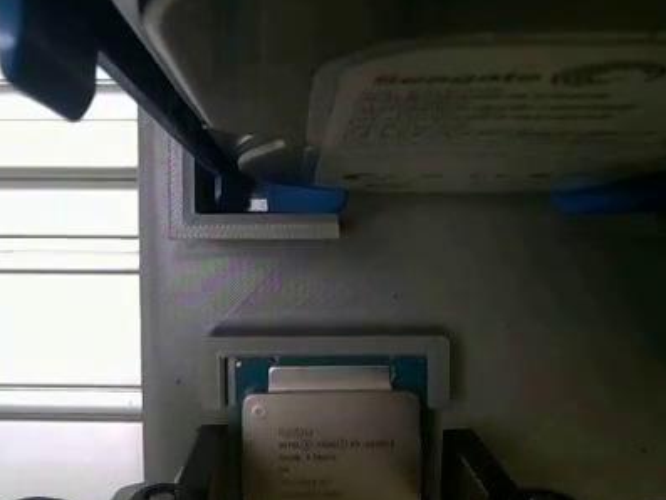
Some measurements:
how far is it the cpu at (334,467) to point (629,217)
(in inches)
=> The actual distance between the cpu at (334,467) and point (629,217) is close to 3.7 inches.
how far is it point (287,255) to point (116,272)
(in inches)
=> The actual distance between point (287,255) and point (116,272) is close to 1.8 inches.
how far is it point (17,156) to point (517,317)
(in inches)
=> The actual distance between point (17,156) and point (517,317) is close to 5.3 inches.
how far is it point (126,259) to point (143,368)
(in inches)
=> The actual distance between point (126,259) and point (143,368) is close to 1.1 inches.
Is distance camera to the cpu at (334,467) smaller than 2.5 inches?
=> No.
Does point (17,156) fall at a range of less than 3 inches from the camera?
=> No.
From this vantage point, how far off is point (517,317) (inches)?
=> The estimated depth of point (517,317) from the camera is 6.6 inches.
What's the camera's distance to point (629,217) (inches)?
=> Looking through the camera, point (629,217) is about 6.6 inches away.
